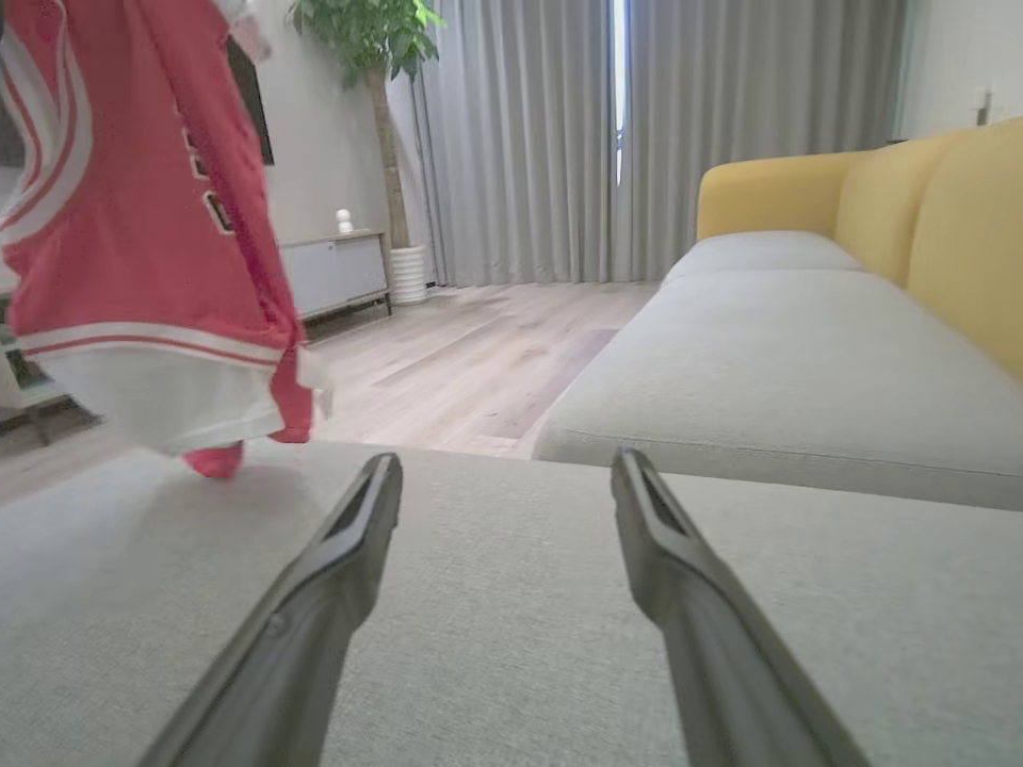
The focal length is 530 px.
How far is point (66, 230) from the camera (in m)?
0.300
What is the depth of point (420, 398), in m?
1.784
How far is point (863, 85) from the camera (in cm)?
273.1
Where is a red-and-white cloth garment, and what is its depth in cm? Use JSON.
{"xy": [137, 213], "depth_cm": 30.9}
